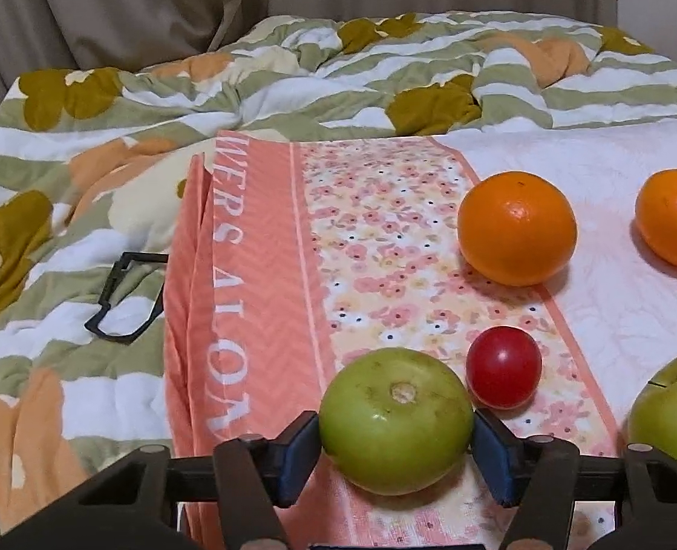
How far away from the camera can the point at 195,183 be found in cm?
27.4

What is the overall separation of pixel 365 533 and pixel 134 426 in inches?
13.84

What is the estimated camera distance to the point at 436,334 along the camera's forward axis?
20.0 cm

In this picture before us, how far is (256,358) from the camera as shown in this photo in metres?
0.206

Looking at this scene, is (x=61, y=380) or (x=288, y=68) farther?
(x=288, y=68)

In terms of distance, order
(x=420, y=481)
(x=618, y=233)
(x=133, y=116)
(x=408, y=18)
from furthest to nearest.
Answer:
1. (x=408, y=18)
2. (x=133, y=116)
3. (x=618, y=233)
4. (x=420, y=481)

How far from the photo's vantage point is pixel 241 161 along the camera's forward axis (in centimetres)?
32.2

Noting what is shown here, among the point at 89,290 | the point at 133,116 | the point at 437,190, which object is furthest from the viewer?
the point at 133,116

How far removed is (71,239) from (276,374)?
0.564m

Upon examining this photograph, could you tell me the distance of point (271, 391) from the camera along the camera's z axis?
19.4 cm

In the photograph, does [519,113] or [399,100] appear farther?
[399,100]

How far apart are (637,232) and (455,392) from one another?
0.176 meters

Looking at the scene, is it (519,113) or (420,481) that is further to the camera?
(519,113)

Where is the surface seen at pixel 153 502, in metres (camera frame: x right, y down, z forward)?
(-0.037, 0.042, 0.074)

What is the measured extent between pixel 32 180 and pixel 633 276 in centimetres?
94.7

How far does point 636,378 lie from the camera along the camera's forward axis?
0.165 meters

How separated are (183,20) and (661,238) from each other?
1271 millimetres

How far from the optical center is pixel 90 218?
60.4 cm

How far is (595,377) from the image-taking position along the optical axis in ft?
0.559

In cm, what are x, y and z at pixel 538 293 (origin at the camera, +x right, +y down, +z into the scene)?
(9.7, 0.8, 20.6)

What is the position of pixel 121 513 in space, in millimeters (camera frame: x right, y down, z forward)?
(-40, 41, 65)

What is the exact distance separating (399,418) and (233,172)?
9.22 inches

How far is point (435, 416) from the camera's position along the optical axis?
0.130 m
